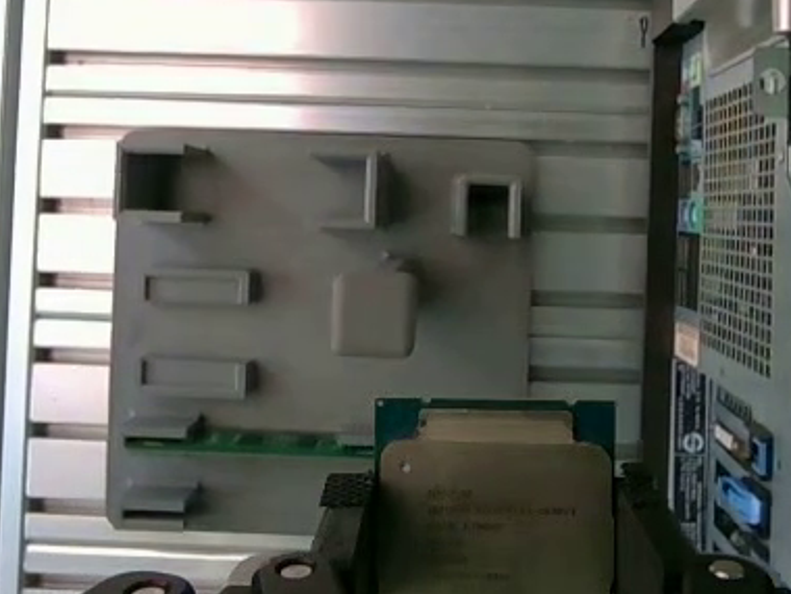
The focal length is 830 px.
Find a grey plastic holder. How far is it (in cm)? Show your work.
Pixel: (307, 278)
Opposite edges: (114, 327), (526, 340)
Apparent size = √((526 - 114)² + (340 - 327)²) = 412 px
Real size ≈ 21.6 cm
Distance from the camera = focal length · real size / apparent size = 830 · 21.6 / 412 = 43.5 cm
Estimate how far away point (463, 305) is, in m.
0.431
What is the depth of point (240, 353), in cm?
43.0
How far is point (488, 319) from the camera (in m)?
0.431
